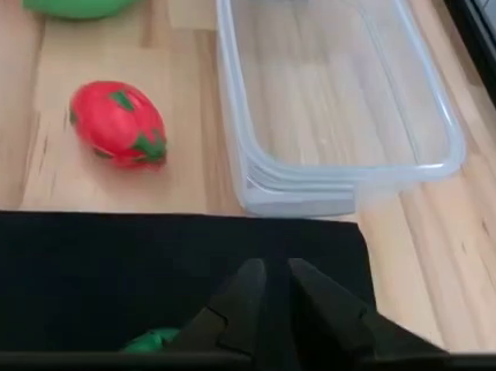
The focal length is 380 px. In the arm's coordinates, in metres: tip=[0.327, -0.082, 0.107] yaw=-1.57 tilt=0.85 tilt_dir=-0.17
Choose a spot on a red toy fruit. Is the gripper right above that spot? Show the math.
Red toy fruit: pixel (114, 115)
Going straight down, the gripper lands at: (222, 336)
Error right in the picture ≈ -0.071 m
Error up in the picture ≈ 0.106 m
Picture right, in the arm's axes = (cos(yaw), sin(yaw)) = (cos(-1.57), sin(-1.57)) = (0.001, -1.000)
Picture up, in the arm's axes = (-sin(yaw), cos(yaw)) = (1.000, 0.001)
Move = error right × picture right + error up × picture up = -0.071 × (0.001, -1.000) + 0.106 × (1.000, 0.001) = (0.106, 0.071) m
Goal = tip + move = (0.327, -0.082) + (0.106, 0.071) = (0.433, -0.011) m
Length of the move = √(0.106² + 0.071²) = 0.128 m
Lined up (within 0.02 m)? 0.128 ≥ 0.02, so no
